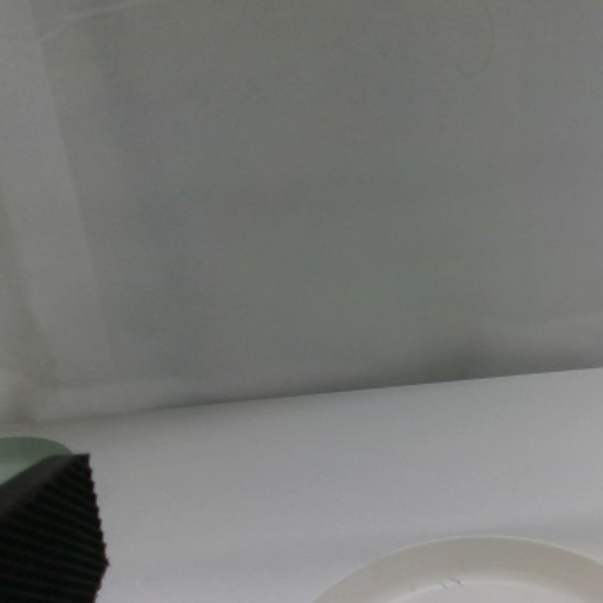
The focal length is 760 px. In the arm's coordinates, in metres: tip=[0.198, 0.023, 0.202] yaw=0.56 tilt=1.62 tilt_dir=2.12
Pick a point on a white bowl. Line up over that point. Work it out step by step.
White bowl: pixel (479, 575)
Spot straight below the gripper: below the picture
Gap right in the picture ≈ 0.020 m
Gap up in the picture ≈ 0.227 m
Picture right, in the arm's axes = (cos(yaw), sin(yaw)) = (cos(0.56), sin(0.56)) = (0.847, 0.531)
Picture up, in the arm's axes = (-sin(yaw), cos(yaw)) = (-0.531, 0.847)
Move = gap right × picture right + gap up × picture up = 0.020 × (0.847, 0.531) + 0.227 × (-0.531, 0.847) = (-0.104, 0.203) m
New position = tip + move = (0.198, 0.023) + (-0.104, 0.203) = (0.094, 0.226) m
Distance to move = √((-0.104)² + 0.203²) = 0.228 m
Lined up already (within 0.02 m)? 0.228 ≥ 0.02, so no
